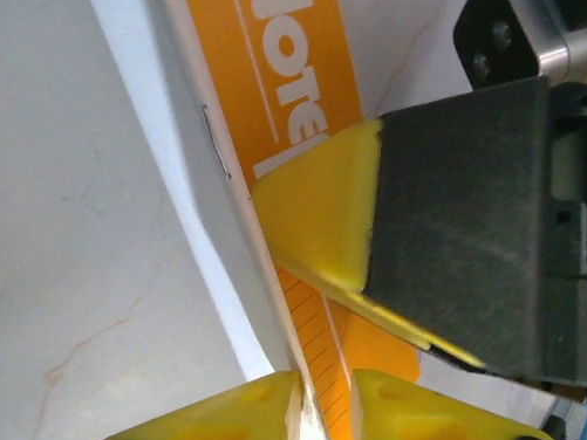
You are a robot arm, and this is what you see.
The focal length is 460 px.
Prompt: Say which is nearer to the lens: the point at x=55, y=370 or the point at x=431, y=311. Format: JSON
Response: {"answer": "point at x=431, y=311"}

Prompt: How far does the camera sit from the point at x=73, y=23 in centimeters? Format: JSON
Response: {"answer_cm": 10.9}

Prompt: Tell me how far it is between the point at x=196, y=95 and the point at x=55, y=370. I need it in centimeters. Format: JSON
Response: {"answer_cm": 7.9}

